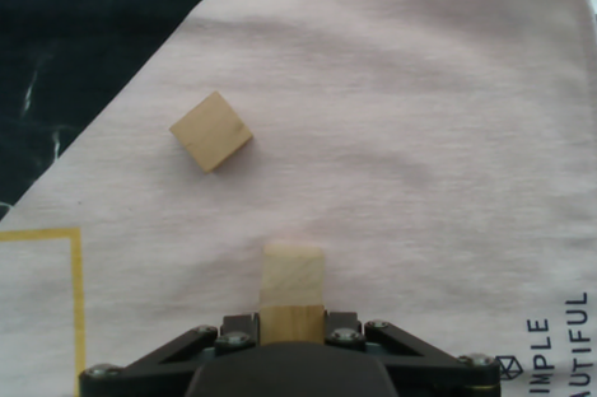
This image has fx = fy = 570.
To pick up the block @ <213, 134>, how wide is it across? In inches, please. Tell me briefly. The block @ <213, 134> is approximately 1.2 inches in width.
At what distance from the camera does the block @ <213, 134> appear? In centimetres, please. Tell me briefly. From where the picture was taken, the block @ <213, 134> is about 28.1 centimetres away.
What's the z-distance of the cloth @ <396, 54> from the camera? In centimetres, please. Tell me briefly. The cloth @ <396, 54> sits 31.3 centimetres from the camera.
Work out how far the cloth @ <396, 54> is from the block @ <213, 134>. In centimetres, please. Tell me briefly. The distance from the cloth @ <396, 54> to the block @ <213, 134> is 11.0 centimetres.
